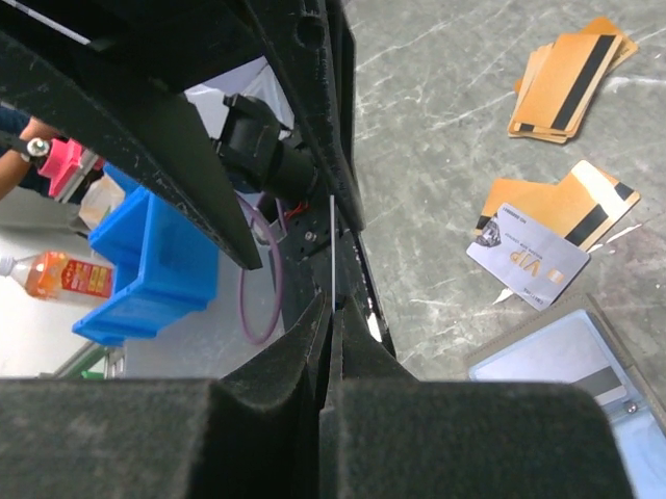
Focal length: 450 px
Would you mind estimating how wide the card located at (536, 262) is? Answer: My estimate is 54 millimeters.
What depth would a depth sensor at the camera report for the card located at (536, 262)? Answer: Looks like 347 millimeters.
Need the card located at (536, 262)'s length. Answer: It measures roughly 82 millimeters.
